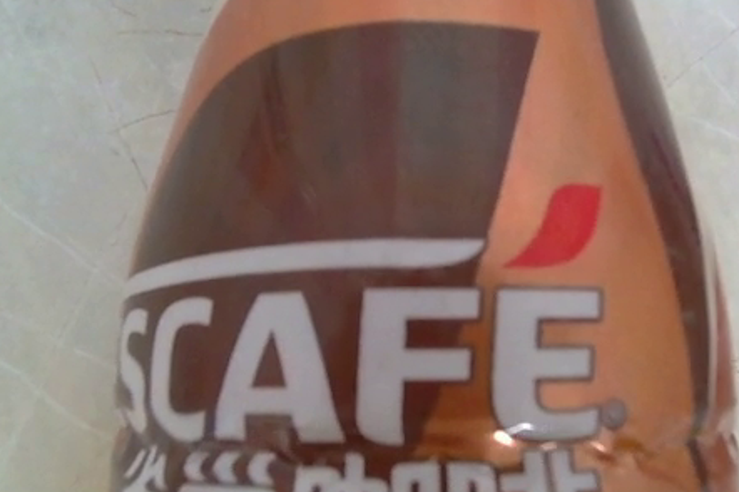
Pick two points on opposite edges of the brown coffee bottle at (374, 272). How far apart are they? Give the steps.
True span ≈ 6.0 cm
Opposite edges: (132, 272), (714, 272)
Span in the image = 714 - 132 = 582 px
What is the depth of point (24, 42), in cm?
9.0
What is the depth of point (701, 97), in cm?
10.2
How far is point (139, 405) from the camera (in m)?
0.061
